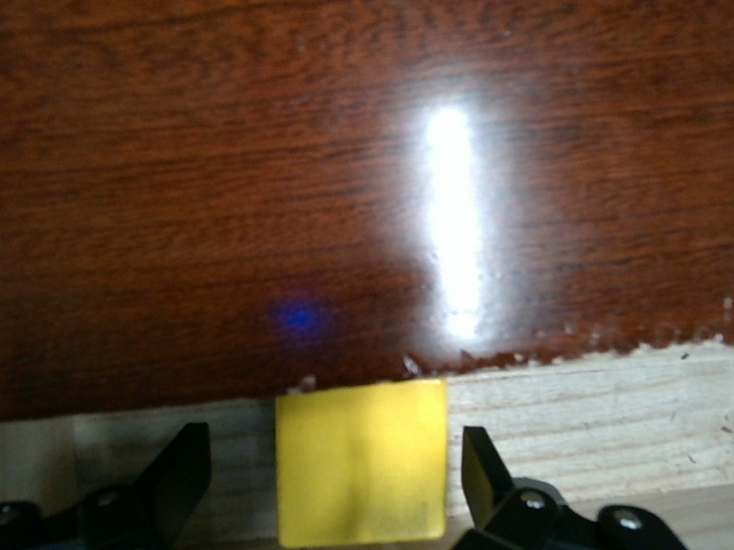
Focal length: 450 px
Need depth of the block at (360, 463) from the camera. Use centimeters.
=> Approx. 12.5 centimeters.
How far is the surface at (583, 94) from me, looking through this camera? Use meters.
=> Approx. 0.088 meters.
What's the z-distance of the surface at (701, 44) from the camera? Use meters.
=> Approx. 0.090 meters.
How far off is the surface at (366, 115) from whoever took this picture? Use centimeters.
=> Approx. 8.5 centimeters.
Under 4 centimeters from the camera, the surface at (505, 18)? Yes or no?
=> No.
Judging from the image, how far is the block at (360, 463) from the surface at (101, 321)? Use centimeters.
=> Approx. 7.8 centimeters.
